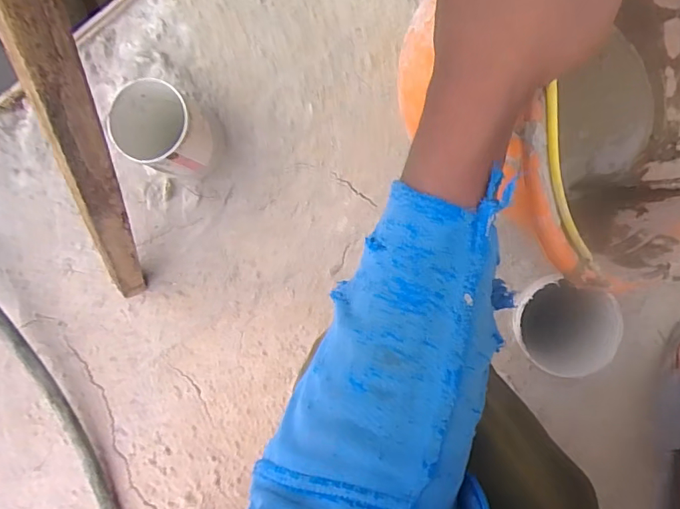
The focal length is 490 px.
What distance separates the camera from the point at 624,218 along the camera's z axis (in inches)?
17.44

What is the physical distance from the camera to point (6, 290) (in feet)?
2.147

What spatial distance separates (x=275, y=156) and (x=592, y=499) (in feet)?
1.595

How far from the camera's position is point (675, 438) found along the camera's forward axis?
1.655 feet

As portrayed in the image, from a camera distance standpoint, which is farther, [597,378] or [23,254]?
[23,254]

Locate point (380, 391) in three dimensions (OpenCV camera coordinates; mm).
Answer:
(20, 67, 240)

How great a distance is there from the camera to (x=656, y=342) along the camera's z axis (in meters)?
0.539

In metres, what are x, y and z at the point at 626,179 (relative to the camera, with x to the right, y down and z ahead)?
(0.278, -0.073, 0.464)

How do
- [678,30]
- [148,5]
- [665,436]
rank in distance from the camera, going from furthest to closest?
[148,5], [665,436], [678,30]

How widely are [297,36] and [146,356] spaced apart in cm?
44.9

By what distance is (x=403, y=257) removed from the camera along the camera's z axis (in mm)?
239

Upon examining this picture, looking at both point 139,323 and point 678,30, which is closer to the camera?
point 678,30

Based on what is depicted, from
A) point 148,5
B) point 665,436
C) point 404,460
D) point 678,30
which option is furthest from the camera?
point 148,5

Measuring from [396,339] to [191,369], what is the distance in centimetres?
48.1

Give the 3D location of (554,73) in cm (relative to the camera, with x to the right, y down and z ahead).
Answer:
(10.0, -8.4, 22.5)

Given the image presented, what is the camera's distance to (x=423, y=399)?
238 millimetres

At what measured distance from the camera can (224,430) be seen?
65.2 cm

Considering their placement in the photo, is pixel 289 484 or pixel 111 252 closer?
pixel 289 484

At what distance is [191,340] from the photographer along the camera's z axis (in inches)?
25.73

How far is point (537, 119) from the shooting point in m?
0.266

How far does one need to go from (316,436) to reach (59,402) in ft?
1.755

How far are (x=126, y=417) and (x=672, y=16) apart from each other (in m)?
0.762

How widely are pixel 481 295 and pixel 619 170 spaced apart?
1.051 feet
